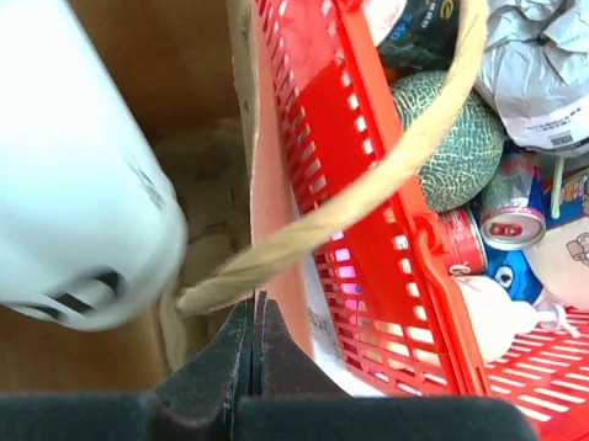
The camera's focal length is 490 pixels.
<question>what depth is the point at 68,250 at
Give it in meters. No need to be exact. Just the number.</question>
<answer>0.12</answer>
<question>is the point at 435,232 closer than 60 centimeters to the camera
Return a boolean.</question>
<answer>true</answer>
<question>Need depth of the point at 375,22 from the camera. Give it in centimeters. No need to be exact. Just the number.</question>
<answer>35</answer>
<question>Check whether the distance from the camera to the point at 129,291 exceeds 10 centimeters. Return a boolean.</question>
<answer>true</answer>
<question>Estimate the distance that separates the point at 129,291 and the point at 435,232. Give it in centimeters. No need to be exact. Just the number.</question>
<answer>16</answer>
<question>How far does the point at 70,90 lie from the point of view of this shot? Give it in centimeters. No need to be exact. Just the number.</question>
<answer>11</answer>
